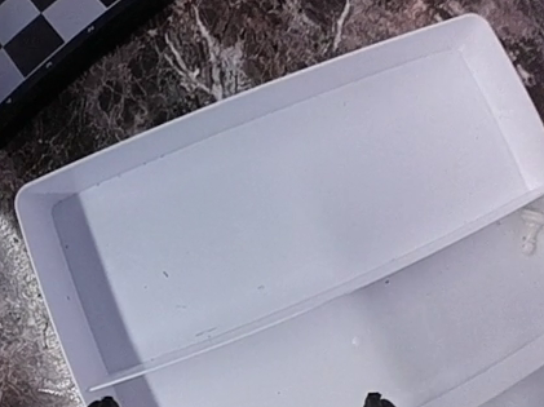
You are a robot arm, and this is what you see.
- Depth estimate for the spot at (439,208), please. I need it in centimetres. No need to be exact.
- Depth: 23 centimetres.
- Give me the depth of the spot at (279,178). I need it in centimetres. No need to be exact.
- Estimated at 23 centimetres.
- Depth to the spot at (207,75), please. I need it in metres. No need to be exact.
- It's about 0.24 metres away.
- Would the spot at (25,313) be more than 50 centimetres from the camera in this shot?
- Nope
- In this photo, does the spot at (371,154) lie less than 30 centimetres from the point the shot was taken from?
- Yep
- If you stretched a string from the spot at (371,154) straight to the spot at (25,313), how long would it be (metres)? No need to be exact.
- That's roughly 0.21 metres.
